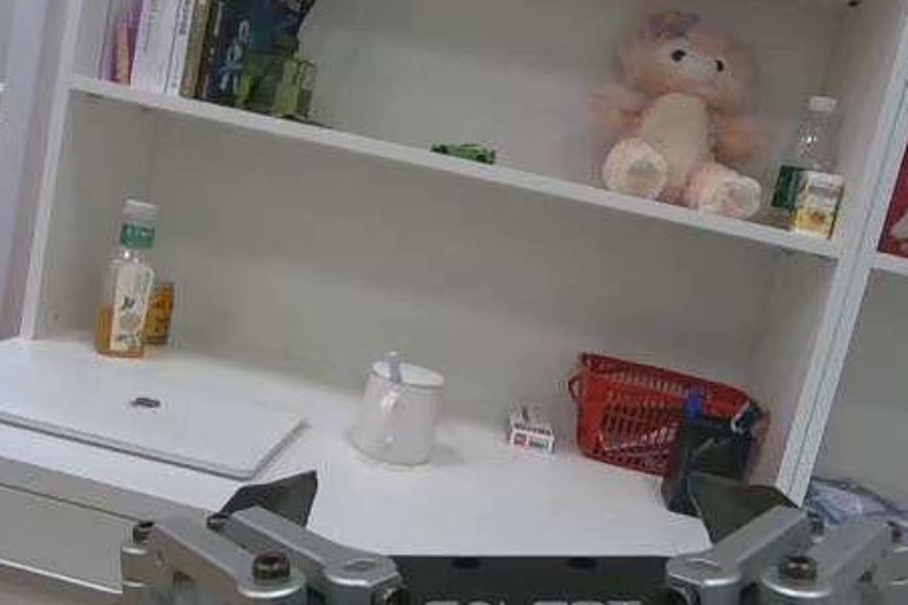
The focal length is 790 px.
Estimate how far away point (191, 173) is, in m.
1.215
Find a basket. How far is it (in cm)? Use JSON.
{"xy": [641, 411], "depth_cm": 101.3}
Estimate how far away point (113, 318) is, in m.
1.010
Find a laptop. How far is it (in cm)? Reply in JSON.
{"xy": [127, 411], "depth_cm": 80.4}
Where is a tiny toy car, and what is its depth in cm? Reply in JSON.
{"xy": [465, 151], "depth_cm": 99.2}
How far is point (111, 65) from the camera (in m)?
1.024
